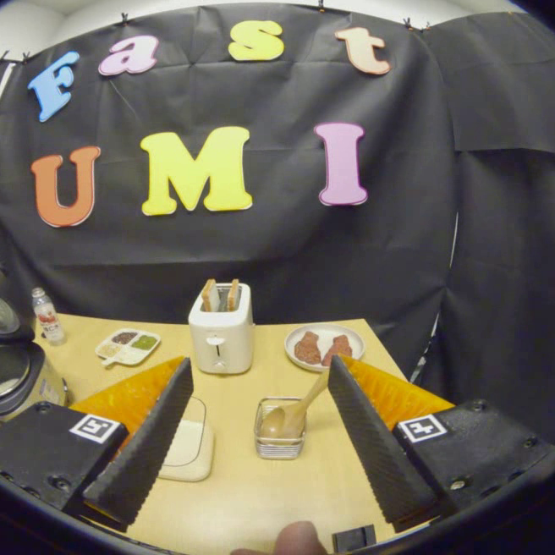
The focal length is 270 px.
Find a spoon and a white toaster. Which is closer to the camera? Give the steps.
Spoon: pixel (281, 425), depth ≈ 33.2 cm
White toaster: pixel (221, 329), depth ≈ 51.5 cm
Depths: 33.2 < 51.5
Closer: spoon
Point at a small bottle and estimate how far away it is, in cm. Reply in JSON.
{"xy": [41, 302], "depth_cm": 54.1}
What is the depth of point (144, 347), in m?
0.628
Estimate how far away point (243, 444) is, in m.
0.350
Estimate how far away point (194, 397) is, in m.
0.474
